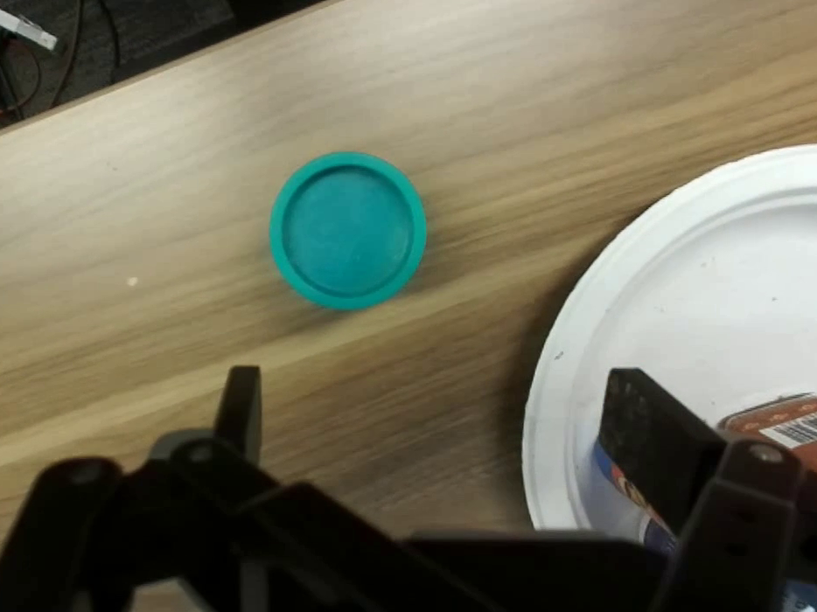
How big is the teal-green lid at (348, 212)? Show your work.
Actual size ≈ 5.0 cm
Edges: (348, 152), (348, 309)
Apparent size = 309 − 152 = 157 px
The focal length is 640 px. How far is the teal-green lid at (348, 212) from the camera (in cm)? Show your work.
Distance from the camera = focal length × actual size / apparent size = 640 × 5.0 / 157 = 20.4 cm
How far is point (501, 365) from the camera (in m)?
0.27
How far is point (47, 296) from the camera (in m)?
0.27
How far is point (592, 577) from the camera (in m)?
0.09
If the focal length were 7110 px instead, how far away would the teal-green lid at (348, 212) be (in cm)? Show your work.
Distance from the camera = focal length × actual size / apparent size = 7110 × 5.0 / 157 = 226.4 cm
